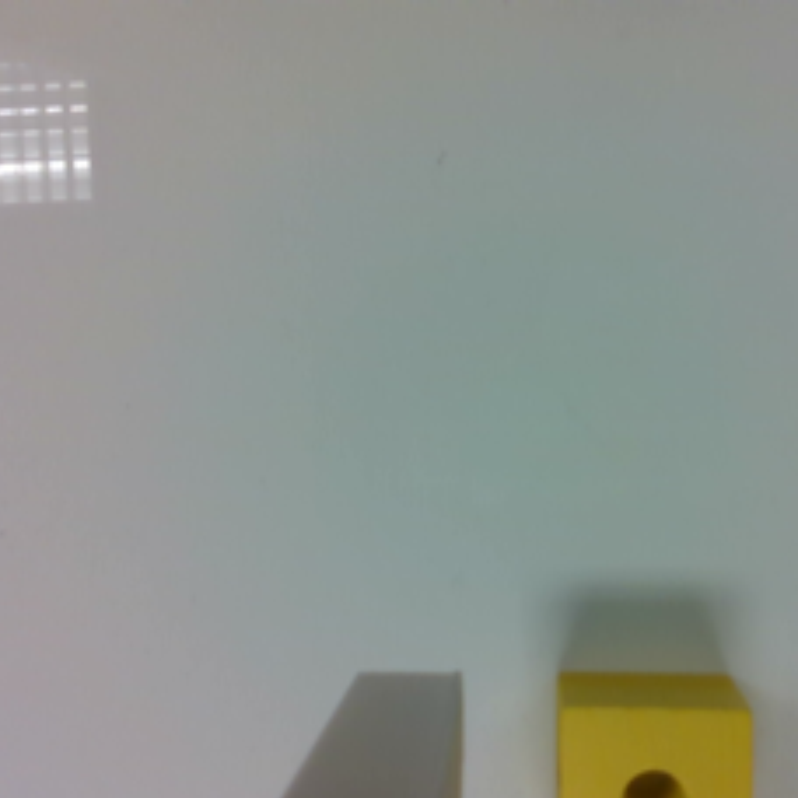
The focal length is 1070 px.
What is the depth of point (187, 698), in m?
0.309
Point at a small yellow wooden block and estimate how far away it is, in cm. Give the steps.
Position in the image: (652, 743)
Edge pixels: (558, 756), (750, 756)
Size in pixels = 750 − 558 = 192 px
Real size ≈ 4.9 cm
Depth = focal length × real size / size in pixels = 1070 × 4.9 / 192 = 27.3 cm
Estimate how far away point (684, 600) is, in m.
0.305
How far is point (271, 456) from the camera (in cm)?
30.4
